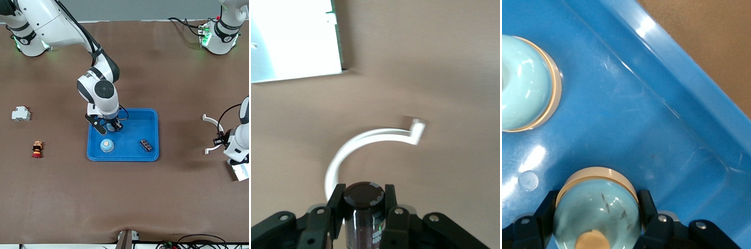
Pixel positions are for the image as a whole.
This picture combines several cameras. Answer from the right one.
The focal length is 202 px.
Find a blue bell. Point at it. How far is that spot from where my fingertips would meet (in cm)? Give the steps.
Where the fingertips would meet: pixel (598, 198), depth ≈ 16.4 cm
Blue bell: pixel (598, 208), depth ≈ 11.5 cm
Ahead = object depth - fingertip depth = 11.5 - 16.4 = -4.9 cm
Right of the fingertips ≈ 0.3 cm
Down from the fingertips ≈ -1.2 cm
Distance = √(ahead² + right² + down²) = √((-4.9)² + 0.3² + (-1.2)²) = 5.1 cm
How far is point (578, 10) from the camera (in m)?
0.14
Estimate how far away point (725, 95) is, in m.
0.12
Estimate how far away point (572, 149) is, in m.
0.15
